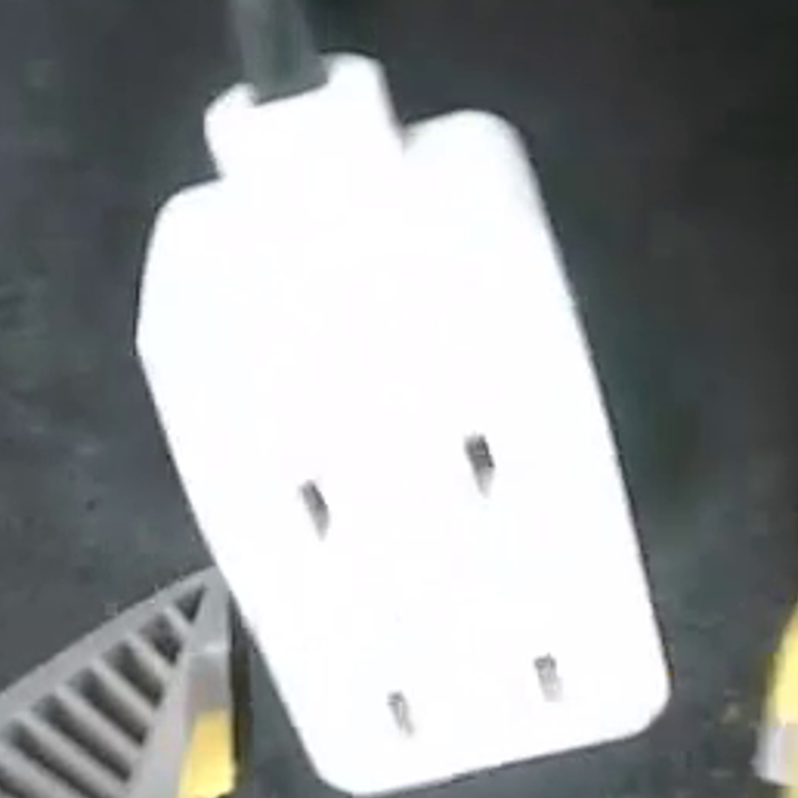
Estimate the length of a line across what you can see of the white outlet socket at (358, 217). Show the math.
True size ≈ 2.7 cm
Edges: (143, 283), (531, 166)
Size in pixels = sqrt((531 - 143)^2 + (283 - 166)^2) = 405 px
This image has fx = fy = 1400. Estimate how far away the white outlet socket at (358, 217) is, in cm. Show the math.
Depth = focal length * true size / size in pixels = 1400 * 2.7 / 405 = 9.3 cm
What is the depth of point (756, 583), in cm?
12.7
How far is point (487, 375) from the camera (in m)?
0.10
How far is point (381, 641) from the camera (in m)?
0.11
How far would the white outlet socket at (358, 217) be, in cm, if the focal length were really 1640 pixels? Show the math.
Depth = focal length * true size / size in pixels = 1640 * 2.7 / 405 = 10.9 cm
